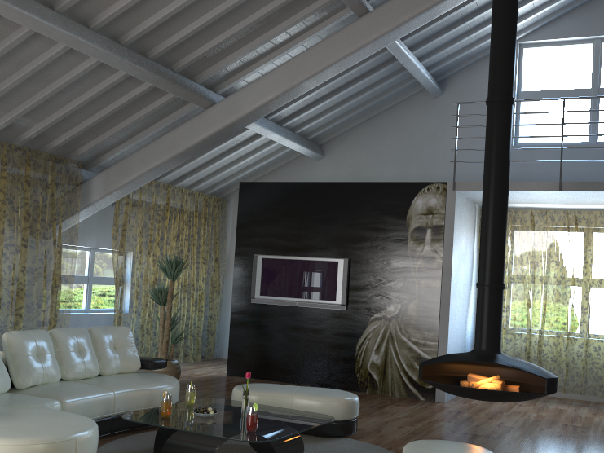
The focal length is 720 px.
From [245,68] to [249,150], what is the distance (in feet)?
7.82

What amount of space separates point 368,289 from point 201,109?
300cm

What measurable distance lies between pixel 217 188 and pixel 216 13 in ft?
15.2

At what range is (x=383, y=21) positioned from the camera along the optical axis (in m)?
7.43

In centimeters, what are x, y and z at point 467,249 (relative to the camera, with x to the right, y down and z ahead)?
(212, 30, 925)

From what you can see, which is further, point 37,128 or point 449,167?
point 449,167

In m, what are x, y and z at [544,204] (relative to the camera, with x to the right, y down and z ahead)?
(3.11, -0.29, 9.24)

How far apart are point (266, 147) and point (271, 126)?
98cm

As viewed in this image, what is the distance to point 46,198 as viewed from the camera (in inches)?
515

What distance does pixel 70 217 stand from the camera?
43.6 feet

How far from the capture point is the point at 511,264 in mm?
14564

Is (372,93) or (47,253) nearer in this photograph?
(372,93)

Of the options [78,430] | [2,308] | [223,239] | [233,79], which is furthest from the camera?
[223,239]

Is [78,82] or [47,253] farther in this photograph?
[47,253]

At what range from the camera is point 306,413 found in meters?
5.45

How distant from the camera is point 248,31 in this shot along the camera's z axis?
7563 millimetres

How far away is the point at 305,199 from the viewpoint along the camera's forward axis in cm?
938

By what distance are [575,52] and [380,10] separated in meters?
3.81

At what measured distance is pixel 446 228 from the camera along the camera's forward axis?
28.1 ft

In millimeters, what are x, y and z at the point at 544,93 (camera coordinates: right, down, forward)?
(3347, -1834, 9991)

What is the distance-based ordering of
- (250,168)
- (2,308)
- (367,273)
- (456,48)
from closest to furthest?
(367,273)
(456,48)
(250,168)
(2,308)

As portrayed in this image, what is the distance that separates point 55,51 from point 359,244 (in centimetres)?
420

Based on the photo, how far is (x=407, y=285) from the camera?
28.5 ft
